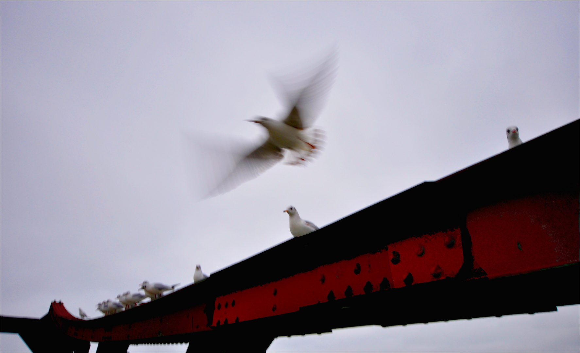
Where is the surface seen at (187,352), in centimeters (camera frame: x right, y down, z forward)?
(-135, 232, 403)

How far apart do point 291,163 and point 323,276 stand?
9.89 feet

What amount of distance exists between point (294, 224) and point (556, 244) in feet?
8.58

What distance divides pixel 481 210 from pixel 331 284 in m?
1.04

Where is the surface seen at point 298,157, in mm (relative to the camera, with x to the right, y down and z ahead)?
(141, -307, 5000)

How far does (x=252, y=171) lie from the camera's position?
4855 mm

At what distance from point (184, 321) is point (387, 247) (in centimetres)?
311

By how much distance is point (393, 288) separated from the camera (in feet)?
5.29

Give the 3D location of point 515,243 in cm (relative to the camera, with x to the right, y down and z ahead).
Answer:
(90, 27, 122)

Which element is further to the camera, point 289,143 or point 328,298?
point 289,143

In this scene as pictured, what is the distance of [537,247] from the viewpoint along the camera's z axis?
1159mm

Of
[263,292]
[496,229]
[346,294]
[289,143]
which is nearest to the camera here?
[496,229]

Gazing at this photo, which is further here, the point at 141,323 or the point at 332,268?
the point at 141,323

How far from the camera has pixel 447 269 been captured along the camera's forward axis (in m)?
1.40

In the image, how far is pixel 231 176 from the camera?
448 centimetres

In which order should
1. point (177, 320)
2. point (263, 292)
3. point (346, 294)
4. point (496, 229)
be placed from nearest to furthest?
point (496, 229)
point (346, 294)
point (263, 292)
point (177, 320)

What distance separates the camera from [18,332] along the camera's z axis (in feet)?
23.6

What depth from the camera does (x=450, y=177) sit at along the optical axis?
1.39 metres

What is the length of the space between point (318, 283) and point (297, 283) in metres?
0.23

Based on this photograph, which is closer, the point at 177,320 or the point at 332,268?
the point at 332,268

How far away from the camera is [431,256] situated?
4.89ft

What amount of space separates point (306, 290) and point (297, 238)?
0.41 meters

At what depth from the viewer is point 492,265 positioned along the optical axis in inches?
49.7
